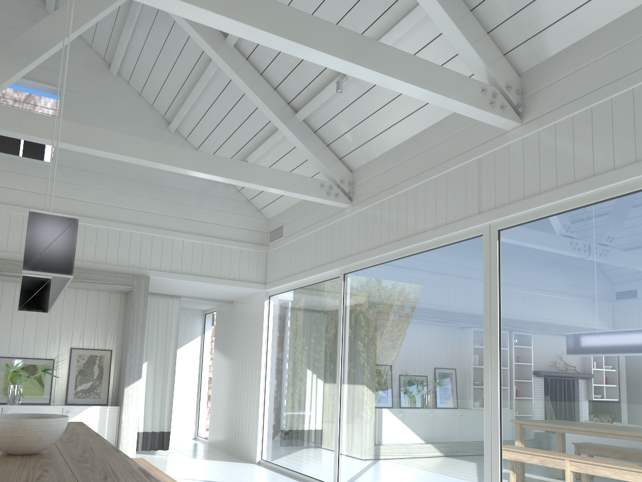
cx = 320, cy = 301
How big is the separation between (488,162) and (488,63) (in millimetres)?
720

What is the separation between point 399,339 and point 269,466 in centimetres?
325

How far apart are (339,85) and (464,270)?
2.00 m

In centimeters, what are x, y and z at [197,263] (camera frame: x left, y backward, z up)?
(167, -751, 51)

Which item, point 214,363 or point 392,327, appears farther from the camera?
point 214,363

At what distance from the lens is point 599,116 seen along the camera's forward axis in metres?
3.49

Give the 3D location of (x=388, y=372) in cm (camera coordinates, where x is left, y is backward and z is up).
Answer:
(-64, -522, -67)

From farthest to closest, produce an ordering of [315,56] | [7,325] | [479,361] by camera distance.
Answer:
[7,325] → [479,361] → [315,56]

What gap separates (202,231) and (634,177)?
556 centimetres

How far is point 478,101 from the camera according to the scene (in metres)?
3.84

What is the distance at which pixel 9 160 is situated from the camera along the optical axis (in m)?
6.51

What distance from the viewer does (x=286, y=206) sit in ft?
24.6

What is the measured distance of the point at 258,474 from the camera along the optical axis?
6.85 m

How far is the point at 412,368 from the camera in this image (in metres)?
4.91

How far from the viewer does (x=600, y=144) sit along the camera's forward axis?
3463mm

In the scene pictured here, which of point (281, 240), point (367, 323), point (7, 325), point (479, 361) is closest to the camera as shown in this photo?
point (479, 361)

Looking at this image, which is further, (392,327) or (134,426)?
(134,426)

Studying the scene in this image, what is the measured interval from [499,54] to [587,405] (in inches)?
99.4

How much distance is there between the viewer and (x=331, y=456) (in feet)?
19.8

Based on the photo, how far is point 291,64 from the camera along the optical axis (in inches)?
210

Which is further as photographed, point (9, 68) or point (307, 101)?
point (307, 101)

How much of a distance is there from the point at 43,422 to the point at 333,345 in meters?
3.86

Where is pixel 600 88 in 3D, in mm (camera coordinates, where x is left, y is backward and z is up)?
(-1766, -3494, 1349)
